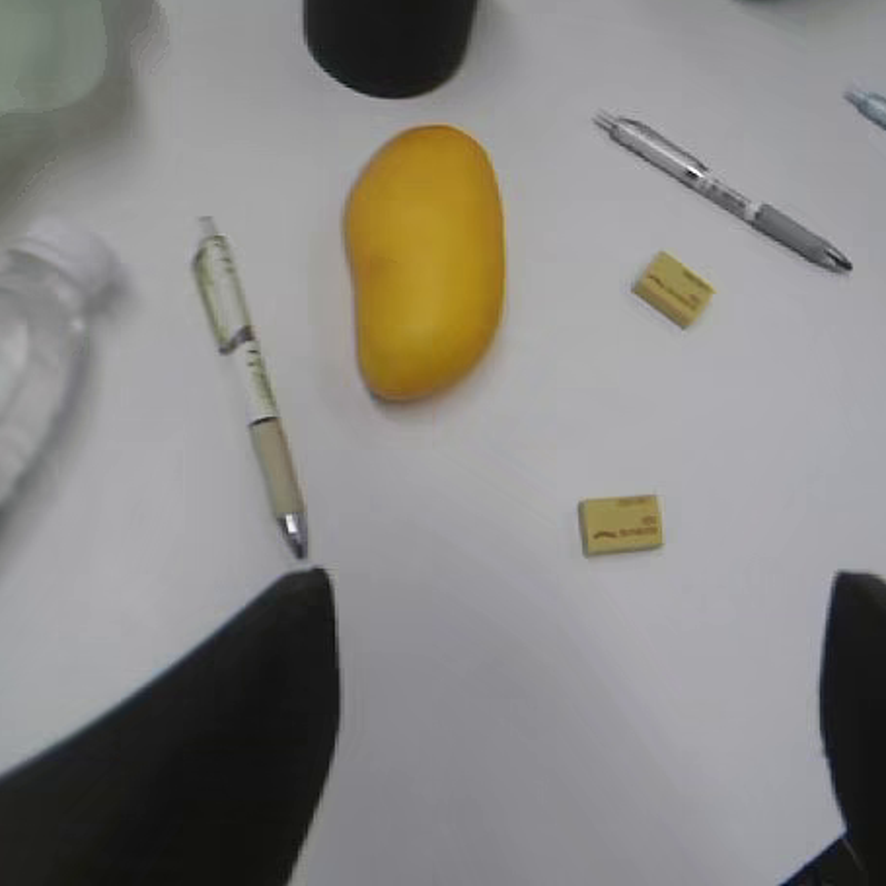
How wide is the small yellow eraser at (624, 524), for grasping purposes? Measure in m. Something like 0.022 metres.
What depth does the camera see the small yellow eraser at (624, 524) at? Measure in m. 0.385 metres from the camera.
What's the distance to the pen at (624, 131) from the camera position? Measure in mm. I'd say 459 millimetres.
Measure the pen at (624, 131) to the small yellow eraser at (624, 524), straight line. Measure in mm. Approximately 193 millimetres.
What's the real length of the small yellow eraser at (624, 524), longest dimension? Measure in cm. I'd say 3.3 centimetres.
